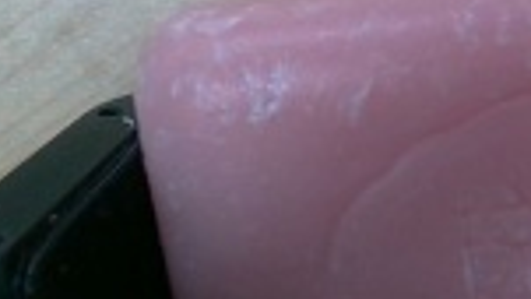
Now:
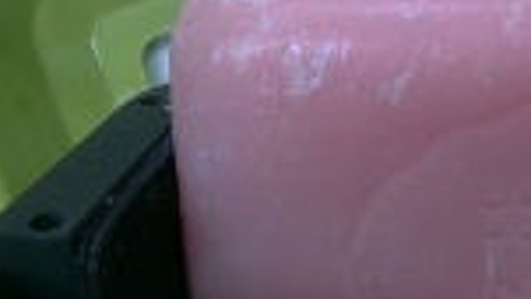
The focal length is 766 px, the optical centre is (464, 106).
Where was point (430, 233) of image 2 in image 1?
moved
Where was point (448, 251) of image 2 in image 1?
moved
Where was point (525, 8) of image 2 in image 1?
moved
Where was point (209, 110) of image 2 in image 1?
moved
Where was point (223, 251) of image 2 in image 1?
moved
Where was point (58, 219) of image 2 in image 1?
on the gripper
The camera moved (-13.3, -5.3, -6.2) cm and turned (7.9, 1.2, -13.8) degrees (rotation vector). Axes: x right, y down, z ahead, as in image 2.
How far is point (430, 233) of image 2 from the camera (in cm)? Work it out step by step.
Same point in image 1: it moved, so can't triangulate
Estimated depth ≈ 7.0 cm
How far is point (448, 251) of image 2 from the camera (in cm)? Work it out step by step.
Same point in image 1: it moved, so can't triangulate
Estimated depth ≈ 7.1 cm
